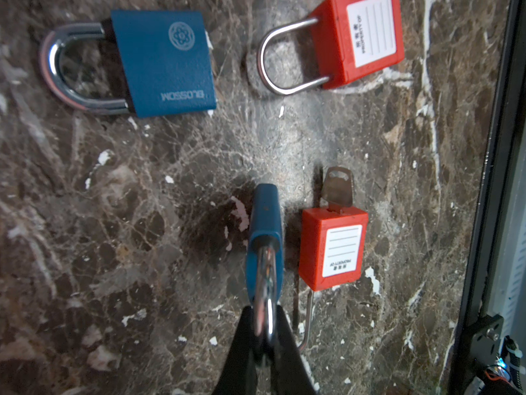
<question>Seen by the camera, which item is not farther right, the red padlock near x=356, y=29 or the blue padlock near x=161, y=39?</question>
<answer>The blue padlock</answer>
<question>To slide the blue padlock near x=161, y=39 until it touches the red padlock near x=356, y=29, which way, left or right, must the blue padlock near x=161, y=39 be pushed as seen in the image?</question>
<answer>Right</answer>
